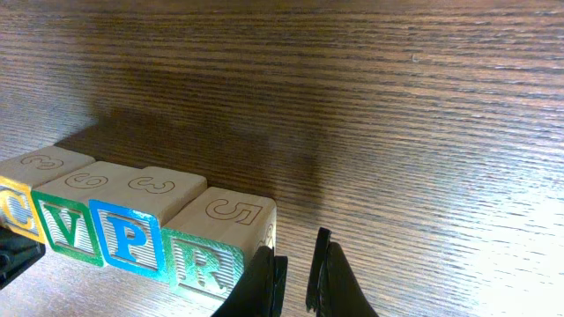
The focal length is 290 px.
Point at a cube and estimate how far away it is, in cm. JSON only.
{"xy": [62, 197], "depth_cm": 10.4}
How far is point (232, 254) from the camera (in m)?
0.087
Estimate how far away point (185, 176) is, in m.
0.118
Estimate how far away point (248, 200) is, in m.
0.110
